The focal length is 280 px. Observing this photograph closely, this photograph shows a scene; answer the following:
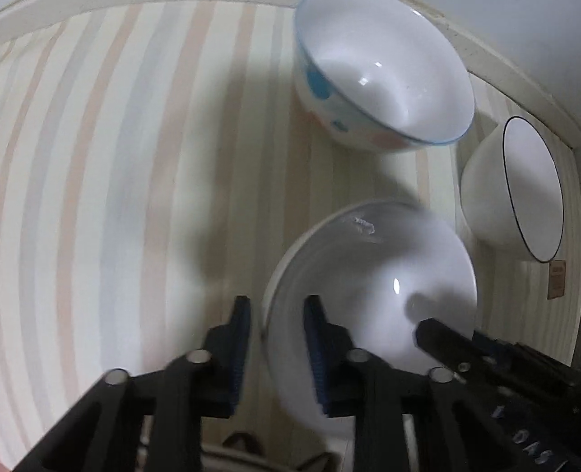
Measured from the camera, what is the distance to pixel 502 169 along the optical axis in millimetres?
163

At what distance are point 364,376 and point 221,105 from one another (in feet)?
0.613

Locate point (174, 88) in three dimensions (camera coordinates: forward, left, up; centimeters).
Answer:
(17.2, 8.5, 11.0)

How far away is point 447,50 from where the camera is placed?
0.504 ft

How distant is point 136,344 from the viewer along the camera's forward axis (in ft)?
0.519

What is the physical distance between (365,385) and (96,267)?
17.7 cm

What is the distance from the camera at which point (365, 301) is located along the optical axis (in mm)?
164

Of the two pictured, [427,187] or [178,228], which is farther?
[427,187]

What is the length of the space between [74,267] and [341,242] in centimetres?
18.1

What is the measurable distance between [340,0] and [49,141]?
24.6cm

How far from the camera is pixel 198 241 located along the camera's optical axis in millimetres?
171

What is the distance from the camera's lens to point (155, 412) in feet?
0.165

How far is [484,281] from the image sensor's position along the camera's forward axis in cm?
22.5

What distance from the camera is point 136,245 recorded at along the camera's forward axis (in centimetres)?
16.2

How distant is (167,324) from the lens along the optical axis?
164 millimetres

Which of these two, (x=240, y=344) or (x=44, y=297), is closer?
(x=240, y=344)

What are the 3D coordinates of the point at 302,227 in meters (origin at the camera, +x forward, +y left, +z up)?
(0.186, -0.008, 0.006)

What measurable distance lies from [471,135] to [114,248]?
0.339m

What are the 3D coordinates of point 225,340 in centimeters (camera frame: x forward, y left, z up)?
(8.5, 2.1, -3.4)

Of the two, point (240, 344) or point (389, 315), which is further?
point (389, 315)

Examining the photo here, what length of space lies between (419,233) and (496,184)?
103mm
